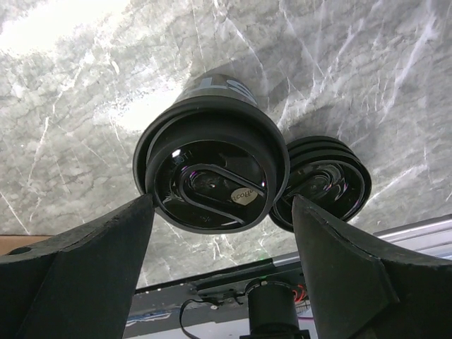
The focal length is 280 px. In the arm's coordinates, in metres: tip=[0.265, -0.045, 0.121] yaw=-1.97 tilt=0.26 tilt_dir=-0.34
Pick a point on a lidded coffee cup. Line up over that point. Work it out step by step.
Lidded coffee cup: at (212, 169)
Spot straight below the gripper: (221, 197)
Offset right in the image ≈ -0.004 m
Offset up in the image ≈ 0.022 m
Image right, in the arm's axes = (cos(yaw), sin(yaw)) = (cos(-1.97), sin(-1.97)) = (-0.389, -0.921)
Image up, in the arm's axes = (-sin(yaw), cos(yaw)) = (0.921, -0.389)
Move = offset right × image right + offset up × image up = -0.004 × (-0.389, -0.921) + 0.022 × (0.921, -0.389) = (0.022, -0.005) m
New position = tip + move = (0.265, -0.045) + (0.022, -0.005) = (0.287, -0.050) m
Distance to move = √(0.022² + (-0.005)²) = 0.023 m
Lined up before moving (within 0.02 m)? 0.023 ≥ 0.02, so no
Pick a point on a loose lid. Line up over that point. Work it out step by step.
Loose lid: at (325, 183)
Spot straight below the gripper: (221, 197)
Offset right in the image ≈ 0.087 m
Offset up in the image ≈ -0.054 m (as if seen from straight overhead; perspective puts the point's pixel above the landing spot)
Image right, in the arm's axes = (cos(yaw), sin(yaw)) = (cos(-1.97), sin(-1.97)) = (-0.389, -0.921)
Image up, in the arm's axes = (-sin(yaw), cos(yaw)) = (0.921, -0.389)
Move = offset right × image right + offset up × image up = 0.087 × (-0.389, -0.921) + (-0.054) × (0.921, -0.389) = (-0.084, -0.059) m
New position = tip + move = (0.265, -0.045) + (-0.084, -0.059) = (0.181, -0.104) m
Distance to move = √((-0.084)² + (-0.059)²) = 0.103 m
Lined up before moving (within 0.02 m)? 0.103 ≥ 0.02, so no
